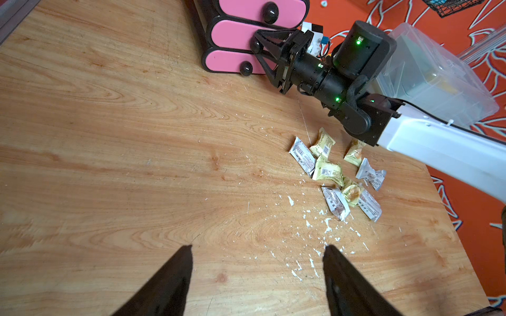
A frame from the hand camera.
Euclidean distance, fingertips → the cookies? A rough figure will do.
34 centimeters.
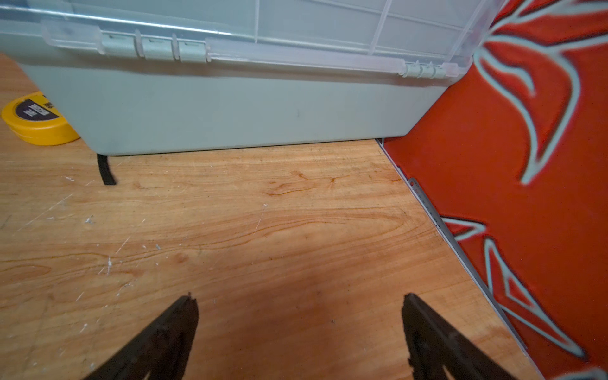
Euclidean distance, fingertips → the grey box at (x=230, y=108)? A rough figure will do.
17 centimeters.
